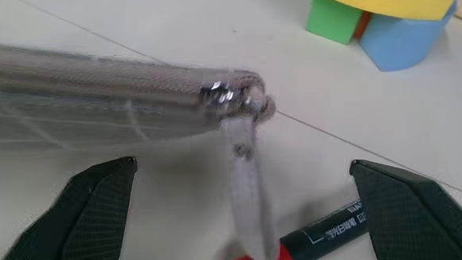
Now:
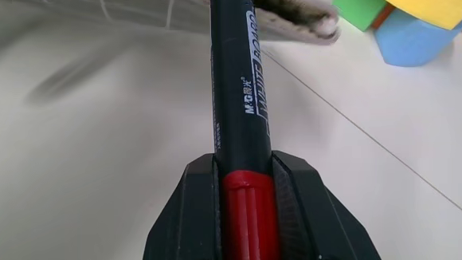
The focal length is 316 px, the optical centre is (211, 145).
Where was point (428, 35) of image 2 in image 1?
[417, 32]
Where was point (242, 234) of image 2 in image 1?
moved
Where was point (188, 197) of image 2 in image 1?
on the gripper
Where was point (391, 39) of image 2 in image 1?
[379, 45]
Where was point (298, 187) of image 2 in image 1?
on the gripper
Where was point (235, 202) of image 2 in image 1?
on the gripper
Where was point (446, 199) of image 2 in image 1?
out of view
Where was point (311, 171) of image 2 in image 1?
on the gripper
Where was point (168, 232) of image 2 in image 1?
on the gripper
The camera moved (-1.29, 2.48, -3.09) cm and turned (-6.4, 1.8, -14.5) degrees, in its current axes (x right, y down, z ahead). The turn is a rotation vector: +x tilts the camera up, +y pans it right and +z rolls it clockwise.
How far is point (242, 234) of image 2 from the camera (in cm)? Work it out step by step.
Same point in image 1: it moved, so can't triangulate
Depth ~ 7.4 cm
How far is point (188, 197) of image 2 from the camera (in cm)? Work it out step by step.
Same point in image 1: it moves with the camera, so can't triangulate
Depth ~ 6.9 cm
